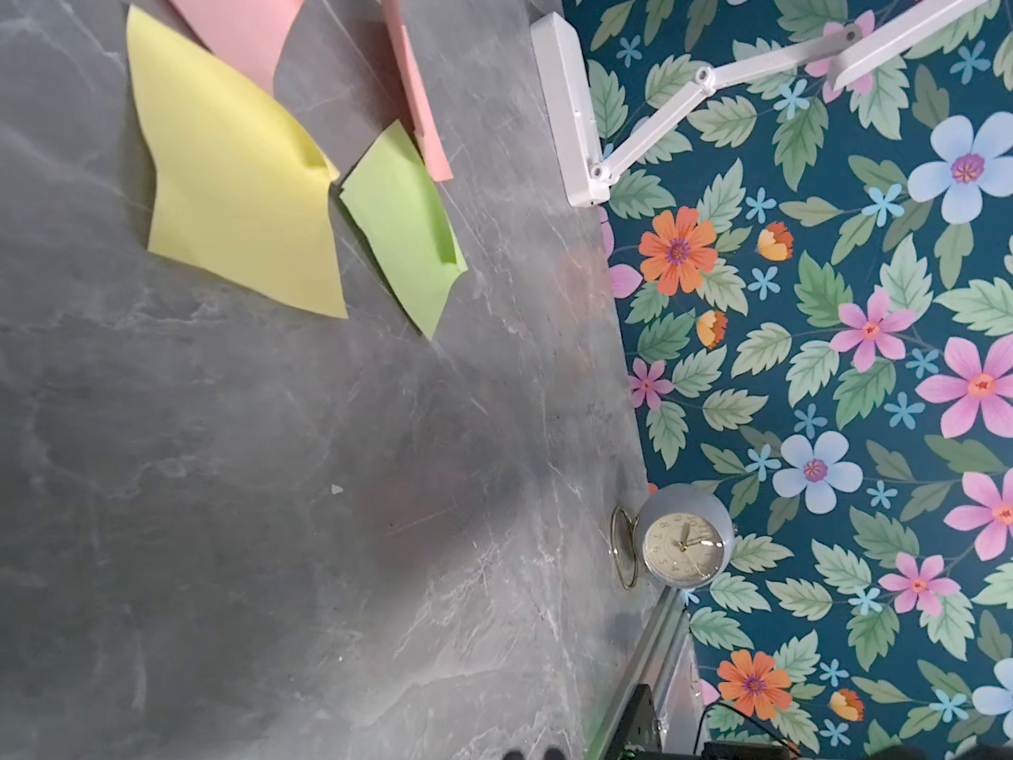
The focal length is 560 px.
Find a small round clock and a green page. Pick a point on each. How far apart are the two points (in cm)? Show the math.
Small round clock: pixel (679, 535), depth ≈ 49.5 cm
Green page: pixel (390, 193), depth ≈ 27.0 cm
Offset across the image ≈ 26.7 cm
Depth offset = 49.5 − 27.0 = 22.5 cm
Straight-line distance = √(offset across the image² + depth offset²) = √(26.7² + 22.5²) = 34.9 cm
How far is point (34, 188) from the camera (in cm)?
14.2
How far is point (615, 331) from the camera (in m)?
0.59
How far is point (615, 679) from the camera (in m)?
0.46
